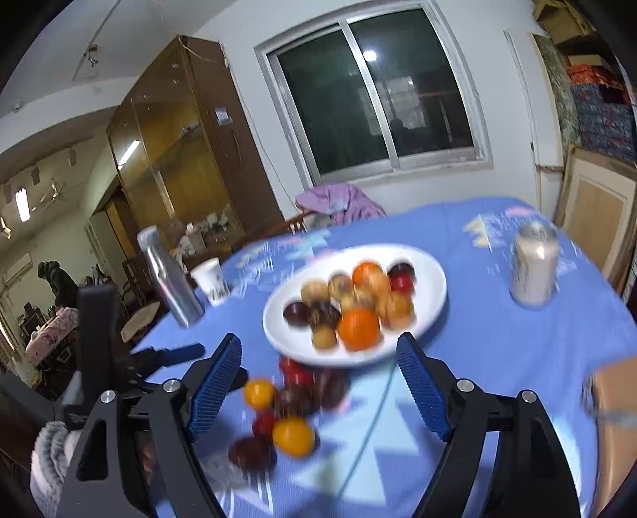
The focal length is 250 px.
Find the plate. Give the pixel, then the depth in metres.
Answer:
[275, 335], 0.309 metres

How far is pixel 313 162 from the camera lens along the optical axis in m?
1.54

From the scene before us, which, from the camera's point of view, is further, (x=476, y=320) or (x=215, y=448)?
(x=476, y=320)

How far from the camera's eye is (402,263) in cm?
33.3

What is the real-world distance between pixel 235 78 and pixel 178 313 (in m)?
1.60

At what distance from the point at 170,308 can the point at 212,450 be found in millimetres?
341

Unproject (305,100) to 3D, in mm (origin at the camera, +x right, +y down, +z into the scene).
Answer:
(-98, -1141, 1343)

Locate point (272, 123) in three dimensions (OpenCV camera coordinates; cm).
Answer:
(-30.5, -94.5, 133.8)

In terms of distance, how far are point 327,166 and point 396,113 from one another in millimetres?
595

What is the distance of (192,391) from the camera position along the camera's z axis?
0.235 feet

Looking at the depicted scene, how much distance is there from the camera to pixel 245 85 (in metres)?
1.22

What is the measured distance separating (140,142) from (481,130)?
2.23 metres

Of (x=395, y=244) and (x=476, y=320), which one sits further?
(x=395, y=244)

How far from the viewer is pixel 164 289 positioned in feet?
1.41

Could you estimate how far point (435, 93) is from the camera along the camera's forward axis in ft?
3.40

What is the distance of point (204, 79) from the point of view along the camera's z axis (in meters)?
0.99

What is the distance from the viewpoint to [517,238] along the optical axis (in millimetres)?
218

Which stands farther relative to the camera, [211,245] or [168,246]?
[168,246]
